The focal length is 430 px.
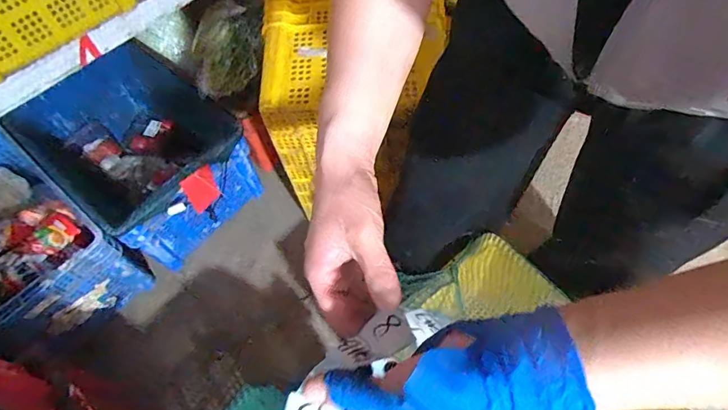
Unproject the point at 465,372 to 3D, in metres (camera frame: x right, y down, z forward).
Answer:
(0.059, 0.096, 0.249)

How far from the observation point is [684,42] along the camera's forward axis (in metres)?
0.187

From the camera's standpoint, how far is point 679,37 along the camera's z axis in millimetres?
186

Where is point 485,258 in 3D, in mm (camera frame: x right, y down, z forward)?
(248, 108, 877)

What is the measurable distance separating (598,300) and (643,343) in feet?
0.116

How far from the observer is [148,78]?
57.54 inches

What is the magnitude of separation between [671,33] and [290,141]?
0.768m

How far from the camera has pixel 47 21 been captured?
0.916 meters

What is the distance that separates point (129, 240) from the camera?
1026 millimetres

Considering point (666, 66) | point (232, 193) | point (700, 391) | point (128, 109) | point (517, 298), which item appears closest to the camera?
point (666, 66)

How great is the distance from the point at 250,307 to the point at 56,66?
741mm

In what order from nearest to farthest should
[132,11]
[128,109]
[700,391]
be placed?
[700,391] → [132,11] → [128,109]

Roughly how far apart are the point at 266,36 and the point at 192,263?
2.297ft

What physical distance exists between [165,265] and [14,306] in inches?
13.83

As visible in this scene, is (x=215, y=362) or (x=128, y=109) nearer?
(x=215, y=362)

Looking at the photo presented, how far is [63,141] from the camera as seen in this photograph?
1.303 meters

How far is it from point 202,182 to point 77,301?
1.353ft

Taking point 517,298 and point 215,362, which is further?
point 215,362

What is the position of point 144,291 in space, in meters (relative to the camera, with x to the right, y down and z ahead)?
(-0.584, 0.229, 1.165)

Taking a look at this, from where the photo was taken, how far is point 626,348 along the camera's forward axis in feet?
0.776

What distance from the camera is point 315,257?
1.099 feet

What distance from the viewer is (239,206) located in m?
1.350

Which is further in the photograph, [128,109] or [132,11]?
[128,109]
